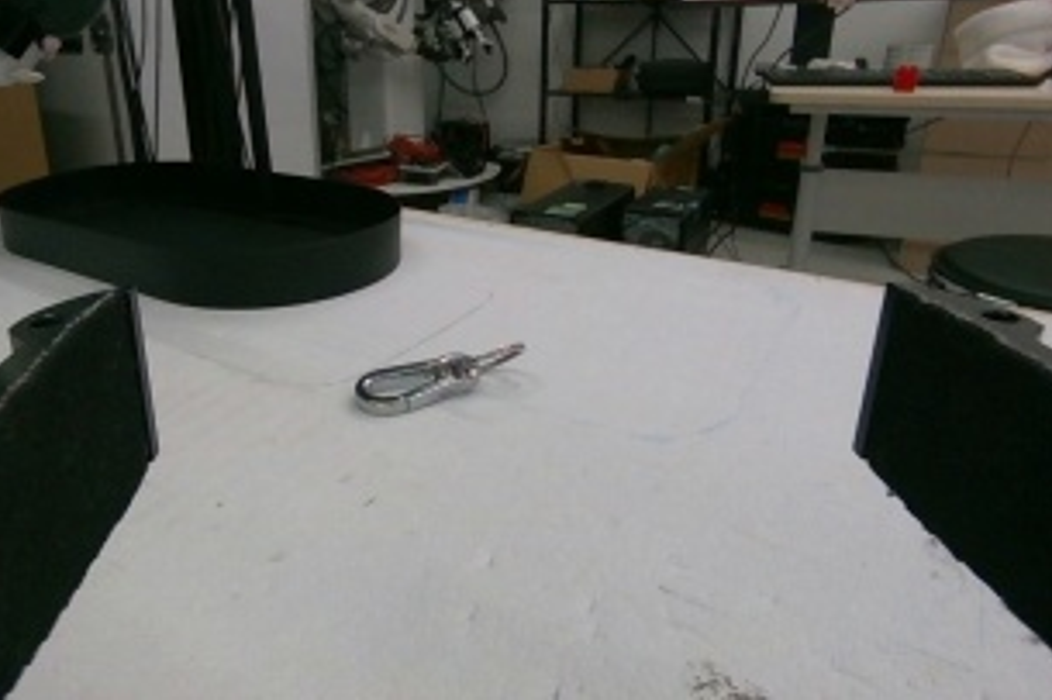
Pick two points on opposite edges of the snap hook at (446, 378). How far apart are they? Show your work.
Physical size ≈ 5.5 cm
Endpoints: (358, 397), (496, 368)
Size in the image = sqrt((496 - 358)^2 + (397 - 368)^2) = 141 px
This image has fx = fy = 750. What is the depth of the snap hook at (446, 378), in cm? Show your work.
Distance = focal length * physical size / size in the image = 750 * 5.5 / 141 = 29.3 cm
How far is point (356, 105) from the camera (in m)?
3.240
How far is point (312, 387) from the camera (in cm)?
29.2
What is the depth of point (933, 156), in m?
2.156
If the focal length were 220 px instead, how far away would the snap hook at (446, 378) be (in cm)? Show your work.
Distance = focal length * physical size / size in the image = 220 * 5.5 / 141 = 8.6 cm
